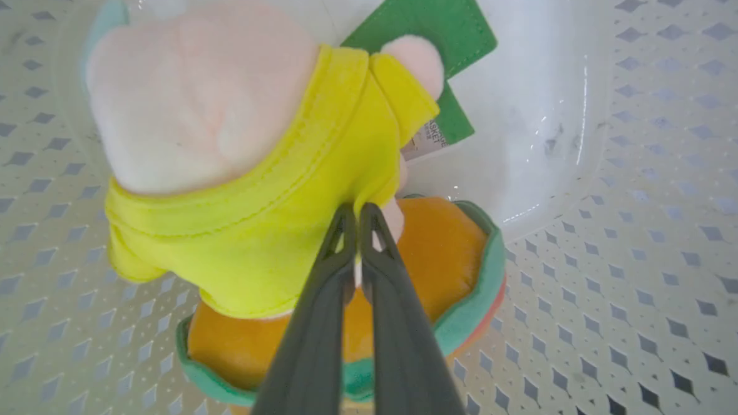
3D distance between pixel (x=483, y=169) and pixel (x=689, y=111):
9.1 centimetres
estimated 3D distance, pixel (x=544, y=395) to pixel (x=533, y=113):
13.7 centimetres
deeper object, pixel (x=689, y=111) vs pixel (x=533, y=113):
pixel (x=533, y=113)
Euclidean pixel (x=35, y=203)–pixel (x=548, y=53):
24.1 centimetres
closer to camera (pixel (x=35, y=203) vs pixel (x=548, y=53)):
pixel (x=35, y=203)
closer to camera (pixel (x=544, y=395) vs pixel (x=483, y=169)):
pixel (x=544, y=395)
